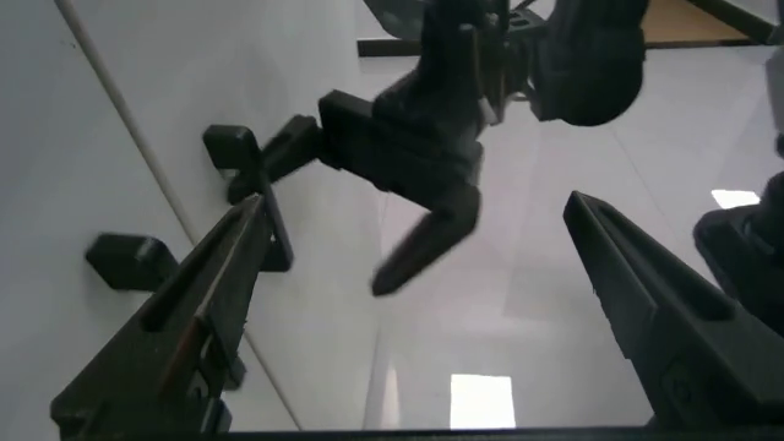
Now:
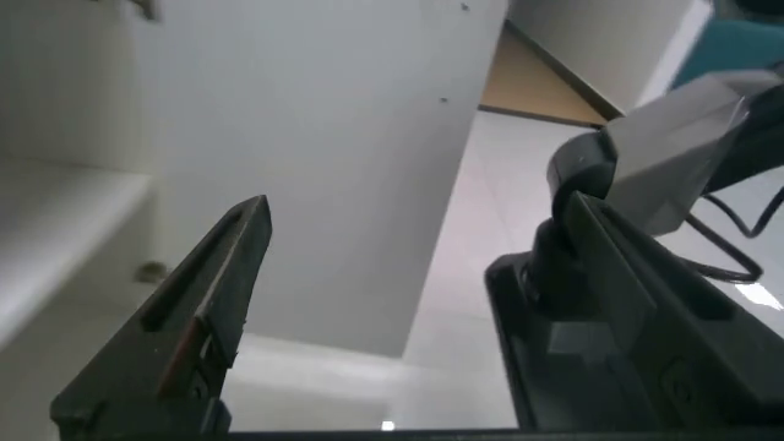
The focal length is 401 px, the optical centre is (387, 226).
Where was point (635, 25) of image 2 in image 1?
out of view
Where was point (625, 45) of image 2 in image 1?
out of view
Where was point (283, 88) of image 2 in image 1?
hidden
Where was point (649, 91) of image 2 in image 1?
out of view
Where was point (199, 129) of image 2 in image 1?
hidden
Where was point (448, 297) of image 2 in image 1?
hidden
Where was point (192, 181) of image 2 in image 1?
hidden
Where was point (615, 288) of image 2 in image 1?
on the gripper
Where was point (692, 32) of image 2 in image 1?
out of view
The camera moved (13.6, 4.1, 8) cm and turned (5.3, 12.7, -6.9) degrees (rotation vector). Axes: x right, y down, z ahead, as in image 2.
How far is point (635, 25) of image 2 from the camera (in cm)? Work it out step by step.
Same point in image 1: out of view, so can't triangulate
Estimated depth: about 182.4 cm
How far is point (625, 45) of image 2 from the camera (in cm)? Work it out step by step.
Same point in image 1: out of view, so can't triangulate
Estimated depth: about 188.0 cm
